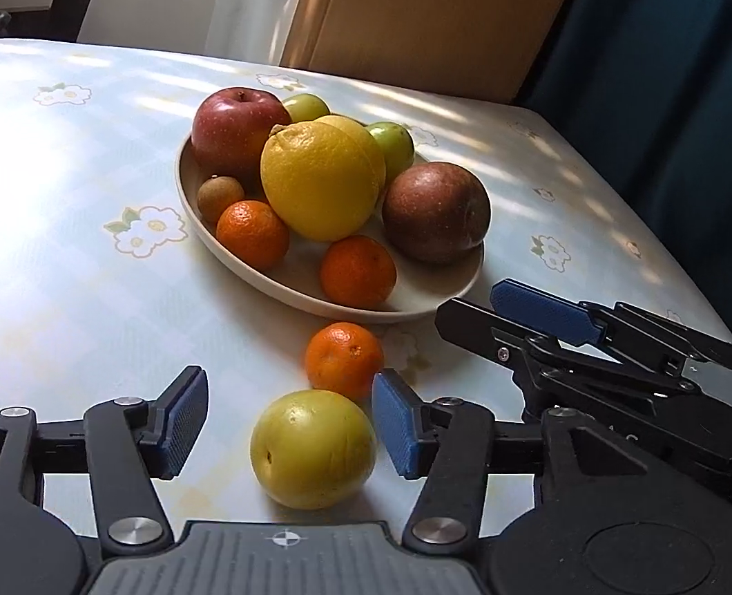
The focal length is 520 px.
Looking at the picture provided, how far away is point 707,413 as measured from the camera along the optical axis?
0.156 m

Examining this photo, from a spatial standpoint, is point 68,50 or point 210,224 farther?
point 68,50

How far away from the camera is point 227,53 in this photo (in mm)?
837

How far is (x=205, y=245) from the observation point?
0.272 m

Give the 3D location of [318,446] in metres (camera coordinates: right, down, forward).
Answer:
(-0.016, 0.052, 0.174)

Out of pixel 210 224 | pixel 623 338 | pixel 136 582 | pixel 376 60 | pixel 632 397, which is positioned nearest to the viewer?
pixel 136 582

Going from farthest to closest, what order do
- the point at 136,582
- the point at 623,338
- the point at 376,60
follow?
the point at 376,60 → the point at 623,338 → the point at 136,582

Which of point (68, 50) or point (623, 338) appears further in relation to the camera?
point (68, 50)

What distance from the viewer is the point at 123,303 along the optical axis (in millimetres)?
226

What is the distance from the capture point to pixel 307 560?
0.057 m

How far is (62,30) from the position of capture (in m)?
0.622

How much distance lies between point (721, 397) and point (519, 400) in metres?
0.124

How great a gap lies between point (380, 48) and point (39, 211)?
0.427 metres

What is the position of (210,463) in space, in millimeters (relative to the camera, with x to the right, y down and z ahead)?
(-60, 68, 194)

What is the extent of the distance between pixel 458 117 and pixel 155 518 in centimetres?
54.5

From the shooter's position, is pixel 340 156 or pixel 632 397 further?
pixel 340 156

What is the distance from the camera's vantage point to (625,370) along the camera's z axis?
6.66 inches

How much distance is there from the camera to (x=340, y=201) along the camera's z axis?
248 mm

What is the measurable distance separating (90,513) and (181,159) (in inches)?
7.64

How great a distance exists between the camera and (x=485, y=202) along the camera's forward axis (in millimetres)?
308

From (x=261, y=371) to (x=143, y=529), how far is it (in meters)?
0.175

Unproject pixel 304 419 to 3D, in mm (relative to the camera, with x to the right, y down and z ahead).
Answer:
(-21, 43, 178)

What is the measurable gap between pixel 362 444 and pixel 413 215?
0.150 meters
